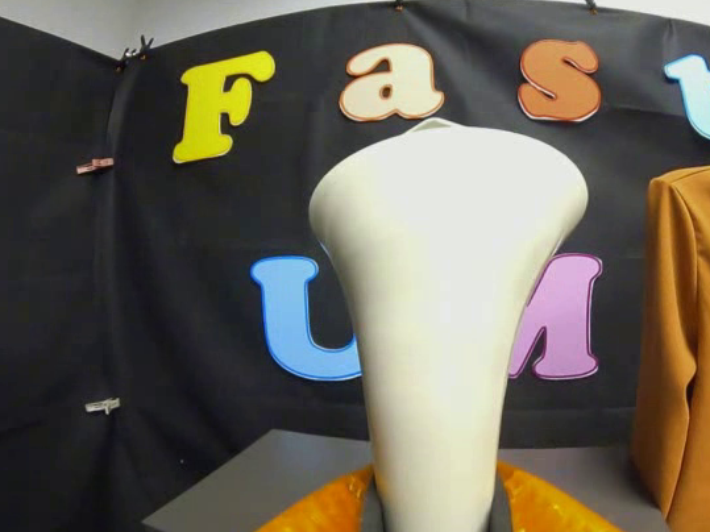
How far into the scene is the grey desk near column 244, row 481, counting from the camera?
About 46.3 cm.
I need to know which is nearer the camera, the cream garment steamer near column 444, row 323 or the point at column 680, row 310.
It looks like the cream garment steamer near column 444, row 323 is nearer.
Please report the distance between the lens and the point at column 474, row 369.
The point at column 474, row 369 sits about 10.5 cm away.
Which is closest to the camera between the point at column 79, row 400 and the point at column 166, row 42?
It's the point at column 79, row 400.
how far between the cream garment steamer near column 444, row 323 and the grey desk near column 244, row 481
I get 48.7 cm.
